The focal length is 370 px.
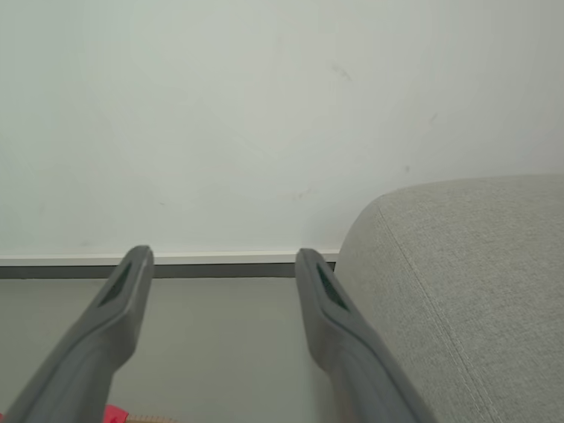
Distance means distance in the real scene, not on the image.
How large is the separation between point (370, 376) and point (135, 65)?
2.195 ft

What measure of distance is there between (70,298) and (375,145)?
0.73 m

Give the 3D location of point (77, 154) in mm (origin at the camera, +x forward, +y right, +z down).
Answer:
(682, -407, -116)

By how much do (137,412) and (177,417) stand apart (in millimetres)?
69

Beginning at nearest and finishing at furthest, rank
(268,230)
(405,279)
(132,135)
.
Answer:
(405,279)
(132,135)
(268,230)

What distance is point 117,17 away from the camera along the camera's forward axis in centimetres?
57.6

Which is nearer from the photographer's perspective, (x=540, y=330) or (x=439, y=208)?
(x=540, y=330)

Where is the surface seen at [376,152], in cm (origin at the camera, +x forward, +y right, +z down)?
(70.7, 17.1, -10.8)

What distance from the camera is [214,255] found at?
80.0cm

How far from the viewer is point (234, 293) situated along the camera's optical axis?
79.6 centimetres

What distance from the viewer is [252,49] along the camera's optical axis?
0.61 meters

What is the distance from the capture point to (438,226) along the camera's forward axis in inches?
14.99

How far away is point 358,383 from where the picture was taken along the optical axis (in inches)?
2.72

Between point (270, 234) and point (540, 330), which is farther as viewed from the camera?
point (270, 234)

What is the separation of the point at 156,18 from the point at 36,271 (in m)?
0.65

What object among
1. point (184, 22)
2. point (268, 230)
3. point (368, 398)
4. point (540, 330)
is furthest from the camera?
point (268, 230)

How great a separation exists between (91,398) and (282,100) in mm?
635

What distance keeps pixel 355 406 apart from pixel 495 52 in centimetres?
71.3

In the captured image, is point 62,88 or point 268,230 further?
point 268,230

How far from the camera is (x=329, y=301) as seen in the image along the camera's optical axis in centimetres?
8.8

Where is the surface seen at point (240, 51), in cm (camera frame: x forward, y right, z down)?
(61.3, -7.0, -26.5)

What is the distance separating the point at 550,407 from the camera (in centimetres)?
21.5

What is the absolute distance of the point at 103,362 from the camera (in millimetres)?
70
